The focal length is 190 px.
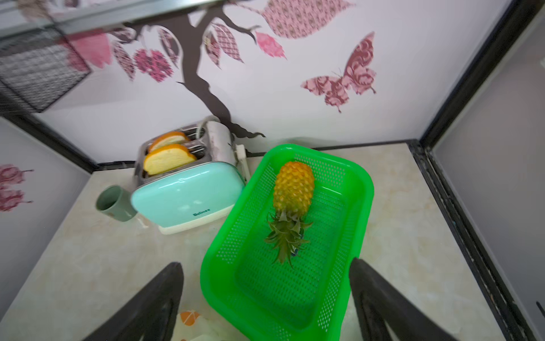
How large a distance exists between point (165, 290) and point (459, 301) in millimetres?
533

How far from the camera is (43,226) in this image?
622 millimetres

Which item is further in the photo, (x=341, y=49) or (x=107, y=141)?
(x=107, y=141)

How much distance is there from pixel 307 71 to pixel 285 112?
122mm

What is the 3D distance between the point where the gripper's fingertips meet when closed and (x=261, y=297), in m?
0.39

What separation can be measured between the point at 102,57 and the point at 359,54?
600 millimetres

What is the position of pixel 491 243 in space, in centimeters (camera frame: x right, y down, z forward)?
(50.1, 16.4, 42.3)

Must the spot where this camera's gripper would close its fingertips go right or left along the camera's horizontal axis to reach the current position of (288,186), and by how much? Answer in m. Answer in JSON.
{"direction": "right", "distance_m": 0.052}

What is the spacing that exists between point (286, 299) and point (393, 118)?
52.6 centimetres

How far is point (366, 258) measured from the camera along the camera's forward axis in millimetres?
426

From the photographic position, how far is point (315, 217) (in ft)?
1.62

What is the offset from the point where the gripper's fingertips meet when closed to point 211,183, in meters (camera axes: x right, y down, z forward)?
(-0.123, -0.011, 0.334)

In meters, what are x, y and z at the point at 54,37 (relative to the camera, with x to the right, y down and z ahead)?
(-0.427, -0.238, 0.383)

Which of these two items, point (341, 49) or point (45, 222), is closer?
point (341, 49)

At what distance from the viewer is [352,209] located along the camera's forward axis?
45.7 centimetres

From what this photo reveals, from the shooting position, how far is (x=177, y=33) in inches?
16.12

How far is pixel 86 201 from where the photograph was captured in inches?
26.21

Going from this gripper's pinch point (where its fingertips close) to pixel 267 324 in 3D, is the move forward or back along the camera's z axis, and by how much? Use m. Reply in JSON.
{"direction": "forward", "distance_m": 0.258}

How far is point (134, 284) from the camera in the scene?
0.48 meters

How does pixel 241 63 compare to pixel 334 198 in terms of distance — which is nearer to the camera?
pixel 241 63

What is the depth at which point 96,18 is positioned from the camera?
36.2 centimetres

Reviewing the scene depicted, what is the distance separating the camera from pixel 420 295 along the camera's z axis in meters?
0.38

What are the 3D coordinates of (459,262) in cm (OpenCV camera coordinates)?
(40.0, 19.0, 39.3)

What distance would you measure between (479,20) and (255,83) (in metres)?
0.46

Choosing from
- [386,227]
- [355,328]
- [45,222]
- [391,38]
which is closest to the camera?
[355,328]

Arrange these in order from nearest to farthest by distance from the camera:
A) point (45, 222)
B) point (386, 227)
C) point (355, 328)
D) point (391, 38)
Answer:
point (355, 328) → point (391, 38) → point (386, 227) → point (45, 222)

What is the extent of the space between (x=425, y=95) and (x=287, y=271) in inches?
21.03
